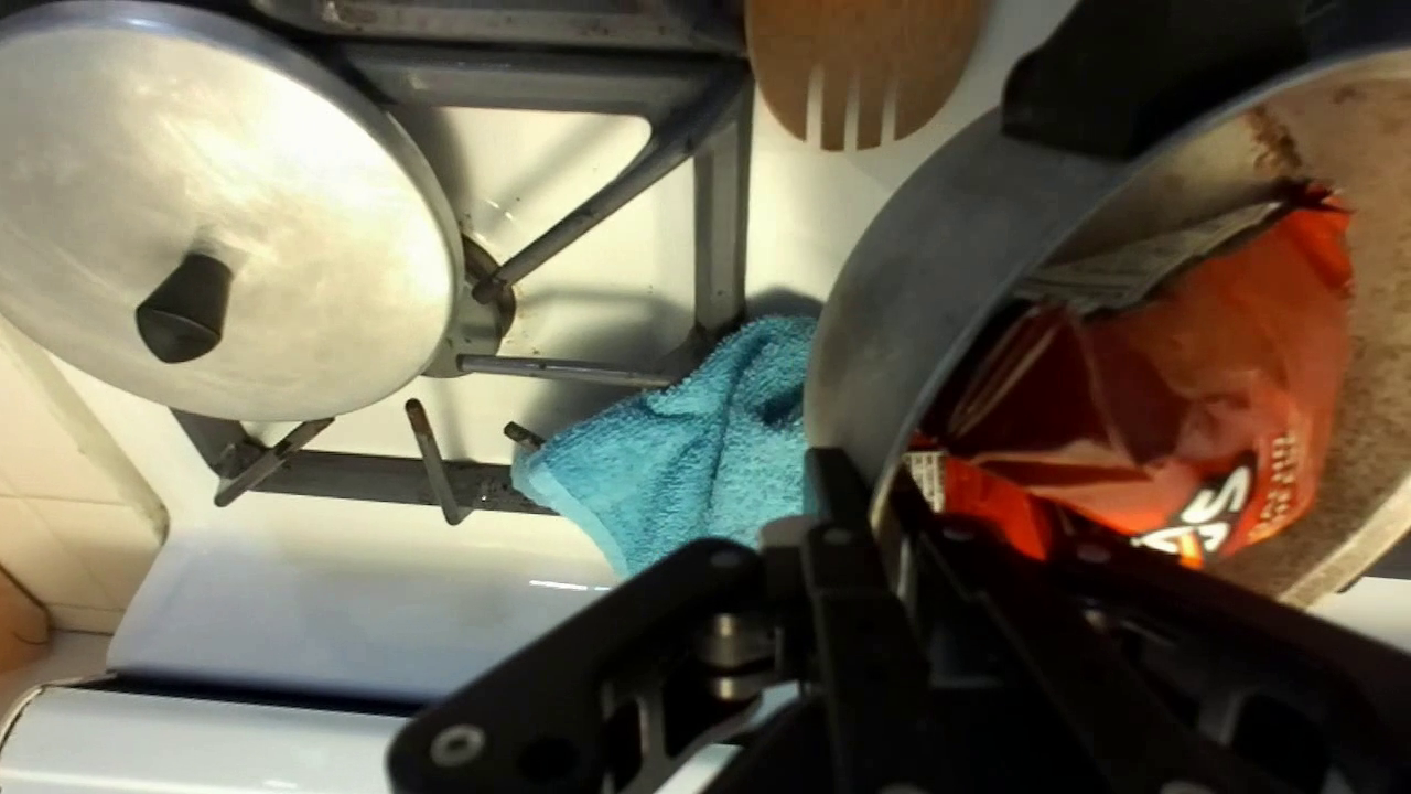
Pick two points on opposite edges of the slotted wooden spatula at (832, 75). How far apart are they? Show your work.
Physical span ≈ 6.0 cm
Endpoints: (754, 75), (961, 75)
Span in pixels = 961 - 754 = 207 px
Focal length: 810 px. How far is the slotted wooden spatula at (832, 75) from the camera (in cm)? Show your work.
Depth = focal length * physical span / span in pixels = 810 * 6.0 / 207 = 23.5 cm
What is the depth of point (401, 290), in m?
0.27
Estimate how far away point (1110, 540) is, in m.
0.12
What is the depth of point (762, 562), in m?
0.12
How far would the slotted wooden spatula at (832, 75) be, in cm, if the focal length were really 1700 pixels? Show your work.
Depth = focal length * physical span / span in pixels = 1700 * 6.0 / 207 = 49.3 cm
